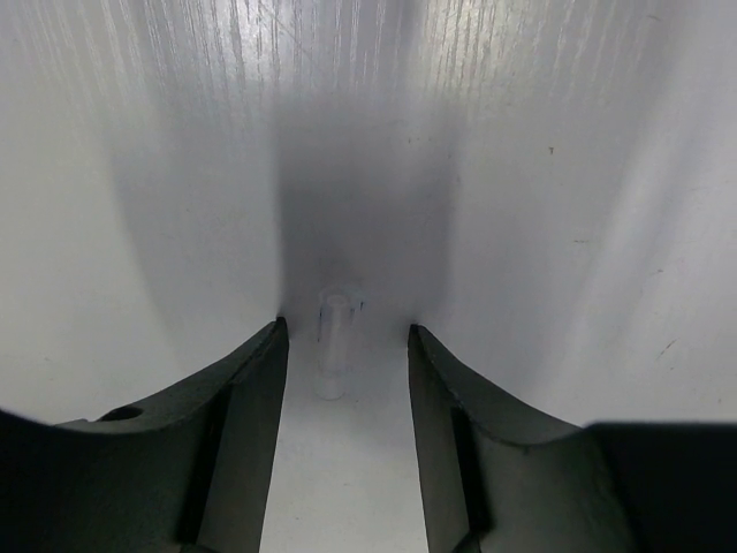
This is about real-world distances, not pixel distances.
- How distant is the point at (430, 442) from the point at (441, 81)?
- 8 cm
- I want to know how far the point at (390, 401) is from the point at (533, 286).
- 7 cm
- I'd like the distance from the camera to the point at (570, 273).
- 14 cm
- Determine whether the point at (441, 81) is positioned farther from the camera than the point at (390, 401). (Y/N)
- N
- How far are the point at (700, 234) and the point at (570, 273) from each other?
- 4 cm
- camera to the point at (533, 286) distance pls
- 14 cm
- When you look at this photo, can you tell me which of the two, the point at (205, 266) or the point at (430, 442), is positioned farther away from the camera that took it?
- the point at (205, 266)
- What depth would a depth sensor at the camera report for the point at (700, 234)?
- 13 cm
